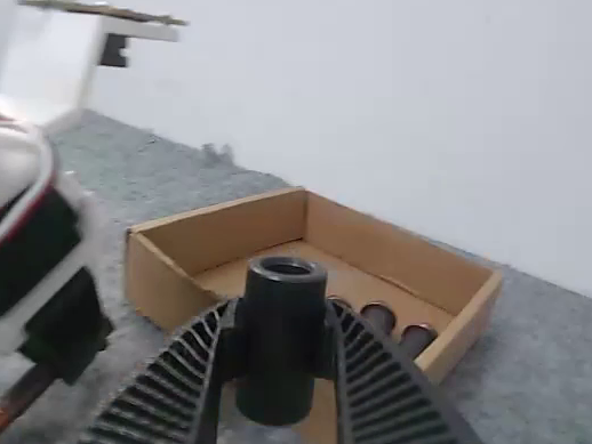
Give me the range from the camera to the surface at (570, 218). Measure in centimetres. 37.5 centimetres
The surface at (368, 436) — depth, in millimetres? 82 millimetres
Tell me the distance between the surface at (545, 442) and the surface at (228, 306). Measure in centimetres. 18.2 centimetres
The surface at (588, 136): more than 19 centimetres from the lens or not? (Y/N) Y
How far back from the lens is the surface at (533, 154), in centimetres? 37.7 centimetres
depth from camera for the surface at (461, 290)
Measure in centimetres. 30.7 centimetres
